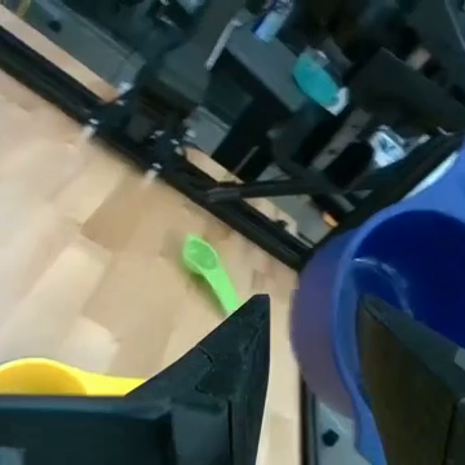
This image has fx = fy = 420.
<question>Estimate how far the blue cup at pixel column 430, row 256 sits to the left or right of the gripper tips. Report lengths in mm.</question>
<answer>Right by 51 mm</answer>
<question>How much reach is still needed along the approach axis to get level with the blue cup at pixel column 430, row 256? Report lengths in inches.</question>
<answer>2.0 in</answer>
